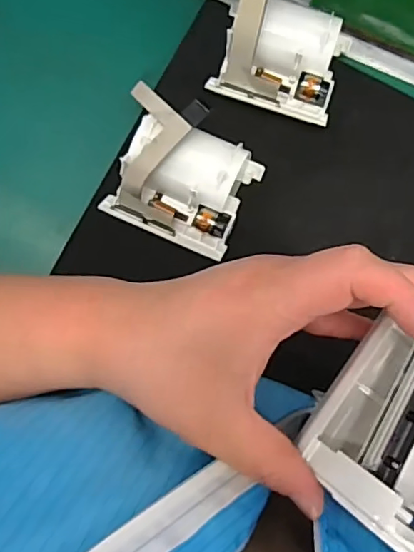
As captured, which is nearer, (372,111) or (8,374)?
(8,374)

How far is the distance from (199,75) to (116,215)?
10.4cm

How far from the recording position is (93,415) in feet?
0.782

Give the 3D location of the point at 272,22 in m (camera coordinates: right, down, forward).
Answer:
(0.040, -0.153, 0.314)

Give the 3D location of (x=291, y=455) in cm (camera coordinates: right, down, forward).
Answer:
(3.4, 6.9, 21.7)

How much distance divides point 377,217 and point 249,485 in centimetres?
19.3

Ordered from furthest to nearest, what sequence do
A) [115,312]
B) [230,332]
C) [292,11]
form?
1. [292,11]
2. [115,312]
3. [230,332]

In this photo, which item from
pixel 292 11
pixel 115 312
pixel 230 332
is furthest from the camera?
pixel 292 11

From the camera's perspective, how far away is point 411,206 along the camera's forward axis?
0.341 metres

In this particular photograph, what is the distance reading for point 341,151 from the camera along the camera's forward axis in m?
0.341

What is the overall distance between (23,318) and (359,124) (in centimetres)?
23.2

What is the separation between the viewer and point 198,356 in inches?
8.34

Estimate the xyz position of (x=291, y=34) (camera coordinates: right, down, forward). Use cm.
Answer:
(5.1, -14.6, 31.2)

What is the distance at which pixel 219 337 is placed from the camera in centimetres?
20.9

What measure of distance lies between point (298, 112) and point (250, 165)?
0.150 ft

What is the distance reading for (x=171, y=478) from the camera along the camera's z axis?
0.219 meters

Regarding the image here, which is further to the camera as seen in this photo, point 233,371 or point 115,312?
point 115,312

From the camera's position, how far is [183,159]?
1.017 ft

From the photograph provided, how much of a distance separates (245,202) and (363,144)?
86 millimetres

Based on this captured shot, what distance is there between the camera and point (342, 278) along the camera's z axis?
19.2cm

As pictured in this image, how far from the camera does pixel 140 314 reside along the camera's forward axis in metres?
0.232

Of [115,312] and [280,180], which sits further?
[280,180]

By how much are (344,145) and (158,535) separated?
0.248 m
